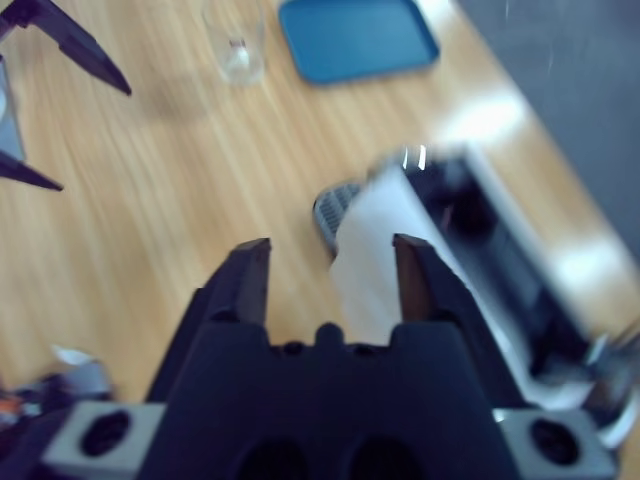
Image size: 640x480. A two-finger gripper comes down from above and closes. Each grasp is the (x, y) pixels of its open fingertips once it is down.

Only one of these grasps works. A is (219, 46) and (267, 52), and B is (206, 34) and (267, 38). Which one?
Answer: B

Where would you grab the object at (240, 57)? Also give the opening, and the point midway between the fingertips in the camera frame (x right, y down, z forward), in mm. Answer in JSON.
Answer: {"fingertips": [[210, 55], [268, 36]], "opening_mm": 85, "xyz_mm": [-121, -285, 404]}

